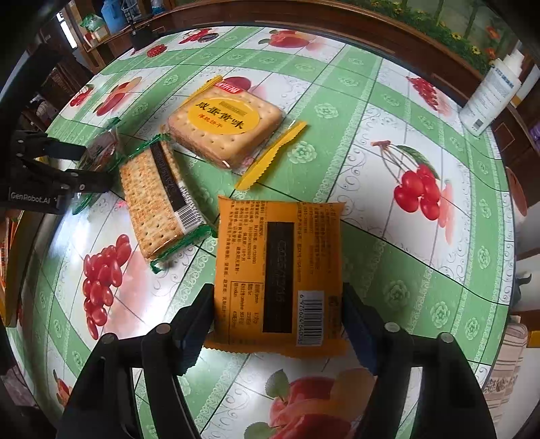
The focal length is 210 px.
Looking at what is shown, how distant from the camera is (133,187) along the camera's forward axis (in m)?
0.117

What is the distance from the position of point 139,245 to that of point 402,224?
0.173 meters

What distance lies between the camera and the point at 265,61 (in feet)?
0.598

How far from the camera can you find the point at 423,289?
11.4cm

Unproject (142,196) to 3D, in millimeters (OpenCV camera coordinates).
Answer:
(-87, -24, 114)

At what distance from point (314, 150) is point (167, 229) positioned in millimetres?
114

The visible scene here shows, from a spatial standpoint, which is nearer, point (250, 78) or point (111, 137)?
point (111, 137)

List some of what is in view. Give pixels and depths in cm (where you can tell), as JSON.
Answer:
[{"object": "green-edged rectangular cracker pack", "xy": [156, 196], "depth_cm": 11.4}, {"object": "square yellow-label biscuit pack", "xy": [226, 126], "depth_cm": 12.4}, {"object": "white bottle", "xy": [489, 98]}, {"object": "orange snack pack", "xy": [280, 266], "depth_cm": 10.2}]

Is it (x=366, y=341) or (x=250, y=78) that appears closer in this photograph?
(x=366, y=341)

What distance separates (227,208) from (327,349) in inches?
3.61

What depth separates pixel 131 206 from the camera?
113mm

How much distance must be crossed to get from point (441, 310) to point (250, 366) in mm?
139

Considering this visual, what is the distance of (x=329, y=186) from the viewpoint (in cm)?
13.5

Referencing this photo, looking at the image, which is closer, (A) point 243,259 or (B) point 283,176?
(A) point 243,259

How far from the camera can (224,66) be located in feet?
0.601

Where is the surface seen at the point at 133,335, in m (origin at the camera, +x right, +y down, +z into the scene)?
(-0.099, 0.072, 0.107)

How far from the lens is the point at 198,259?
0.123 metres

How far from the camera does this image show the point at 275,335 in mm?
91
